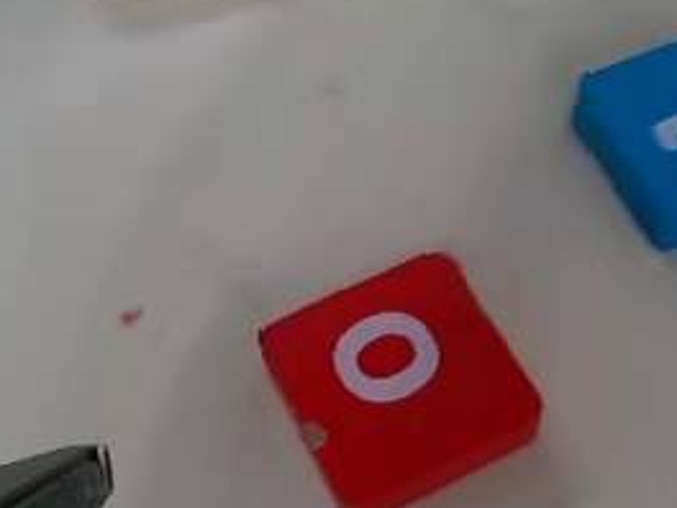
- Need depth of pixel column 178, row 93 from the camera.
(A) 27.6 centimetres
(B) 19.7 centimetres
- (B) 19.7 centimetres
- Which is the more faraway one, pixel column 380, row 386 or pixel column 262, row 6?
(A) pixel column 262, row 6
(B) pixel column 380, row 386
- (A) pixel column 262, row 6
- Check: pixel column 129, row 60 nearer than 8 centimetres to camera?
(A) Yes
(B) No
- (B) No
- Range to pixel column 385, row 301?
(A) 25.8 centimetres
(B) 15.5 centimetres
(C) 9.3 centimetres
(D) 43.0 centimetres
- (B) 15.5 centimetres
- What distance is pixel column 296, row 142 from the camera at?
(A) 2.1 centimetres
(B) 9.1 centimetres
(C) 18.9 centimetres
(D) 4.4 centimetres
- (C) 18.9 centimetres
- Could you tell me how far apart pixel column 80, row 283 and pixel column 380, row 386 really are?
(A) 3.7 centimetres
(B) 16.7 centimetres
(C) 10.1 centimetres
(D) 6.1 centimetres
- (D) 6.1 centimetres
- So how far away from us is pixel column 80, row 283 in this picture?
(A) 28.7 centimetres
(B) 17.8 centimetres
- (B) 17.8 centimetres
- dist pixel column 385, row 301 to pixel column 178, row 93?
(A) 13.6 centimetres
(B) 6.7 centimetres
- (B) 6.7 centimetres
